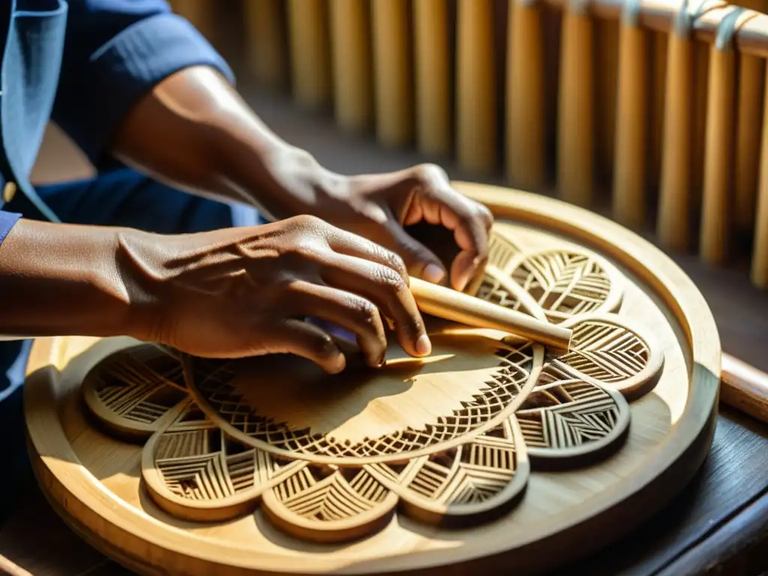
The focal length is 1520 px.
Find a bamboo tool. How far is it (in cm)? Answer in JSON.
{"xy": [484, 315], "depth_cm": 82.0}
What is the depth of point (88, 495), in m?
0.737
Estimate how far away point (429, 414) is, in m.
0.777
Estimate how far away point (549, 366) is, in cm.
80.5
